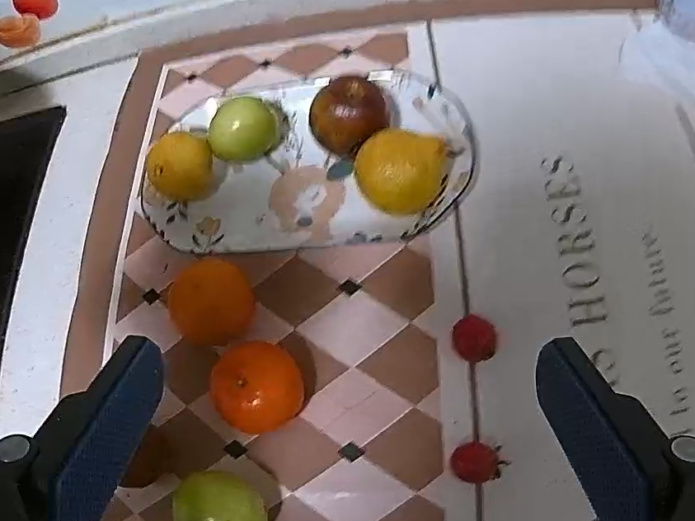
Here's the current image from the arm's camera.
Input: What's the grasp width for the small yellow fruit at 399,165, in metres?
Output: 0.06 m.
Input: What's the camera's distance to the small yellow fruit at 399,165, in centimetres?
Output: 34 cm.
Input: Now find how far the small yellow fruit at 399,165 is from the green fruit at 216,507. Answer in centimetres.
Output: 25 cm.
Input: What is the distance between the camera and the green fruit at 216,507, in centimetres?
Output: 26 cm.
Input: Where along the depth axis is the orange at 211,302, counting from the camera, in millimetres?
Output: 329 mm.
